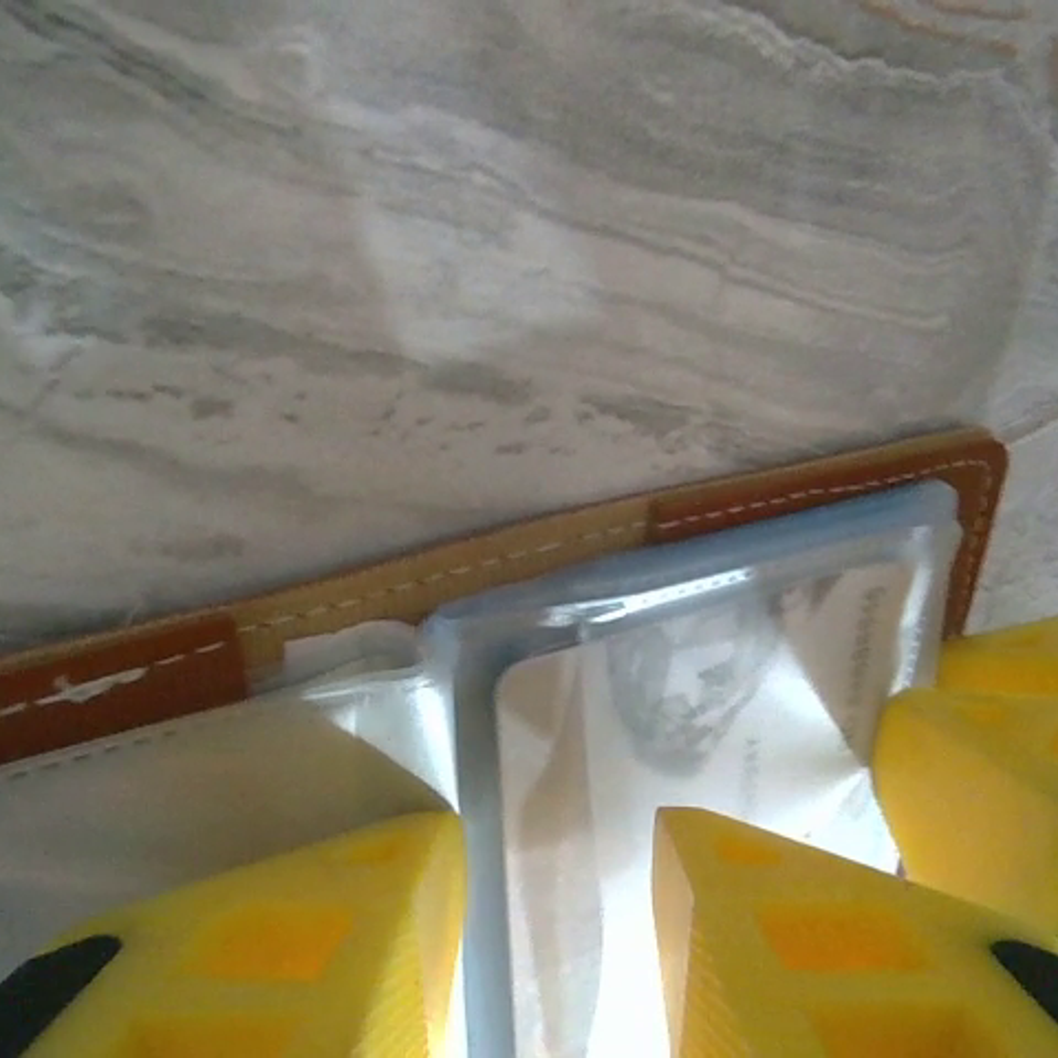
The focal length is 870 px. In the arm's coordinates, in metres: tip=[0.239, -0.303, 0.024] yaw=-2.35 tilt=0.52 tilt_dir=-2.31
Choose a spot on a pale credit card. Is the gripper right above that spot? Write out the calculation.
Pale credit card: pixel (706, 684)
Spot straight below the gripper: (541, 842)
Gap right in the picture ≈ 0.021 m
Gap up in the picture ≈ 0.014 m
Picture right, in the arm's axes = (cos(yaw), sin(yaw)) = (cos(-2.35), sin(-2.35)) = (-0.703, -0.711)
Picture up, in the arm's axes = (-sin(yaw), cos(yaw)) = (0.711, -0.703)
Move = gap right × picture right + gap up × picture up = 0.021 × (-0.703, -0.711) + 0.014 × (0.711, -0.703) = (-0.005, -0.025) m
Goal = tip + move = (0.239, -0.303) + (-0.005, -0.025) = (0.234, -0.328) m
Length of the move = √((-0.005)² + (-0.025)²) = 0.025 m
Lined up (within 0.02 m)? 0.025 ≥ 0.02, so no
